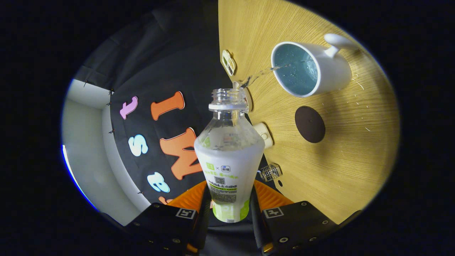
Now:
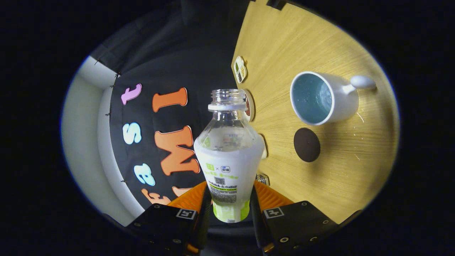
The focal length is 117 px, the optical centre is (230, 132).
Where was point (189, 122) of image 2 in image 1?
[191, 124]
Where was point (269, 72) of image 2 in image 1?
[254, 58]
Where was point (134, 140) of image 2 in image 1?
[142, 152]
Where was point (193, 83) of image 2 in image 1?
[186, 85]
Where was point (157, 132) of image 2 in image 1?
[161, 139]
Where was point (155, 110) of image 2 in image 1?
[155, 118]
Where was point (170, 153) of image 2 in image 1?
[178, 157]
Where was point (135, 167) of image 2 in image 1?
[148, 177]
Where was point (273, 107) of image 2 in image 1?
[267, 92]
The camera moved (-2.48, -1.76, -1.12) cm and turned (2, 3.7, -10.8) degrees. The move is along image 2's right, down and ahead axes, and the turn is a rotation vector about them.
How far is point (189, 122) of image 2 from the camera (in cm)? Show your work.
In image 1: (191, 124)
Lens distortion: small
With the camera's turn undone = (191, 124) rotated by (-2, -3.7, 10.8) degrees = (184, 120)
Parallax in x = 184 − 189 = -5 px, too small to triangulate
Depth ≈ 76.8 cm
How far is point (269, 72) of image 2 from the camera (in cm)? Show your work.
In image 1: (254, 58)
Lens distortion: too large to triangulate
Depth ≈ 34.8 cm
